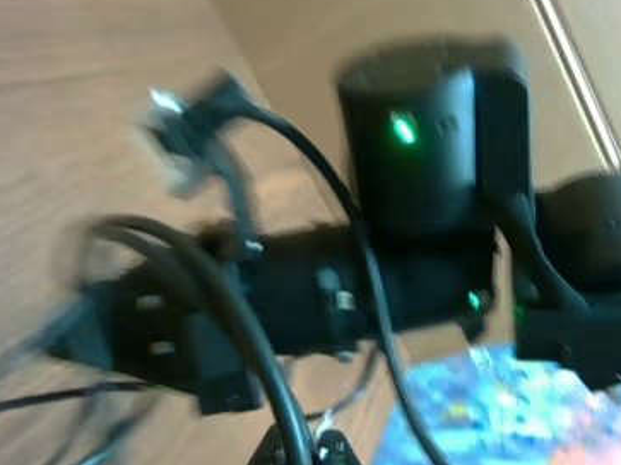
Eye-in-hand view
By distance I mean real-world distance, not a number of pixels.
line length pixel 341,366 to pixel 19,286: 49 cm
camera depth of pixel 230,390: 22 cm
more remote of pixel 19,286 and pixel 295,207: Pixel 295,207
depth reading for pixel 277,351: 25 cm
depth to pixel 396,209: 22 cm
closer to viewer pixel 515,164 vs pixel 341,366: Pixel 515,164
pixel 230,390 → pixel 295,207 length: 68 cm
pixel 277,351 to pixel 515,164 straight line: 13 cm
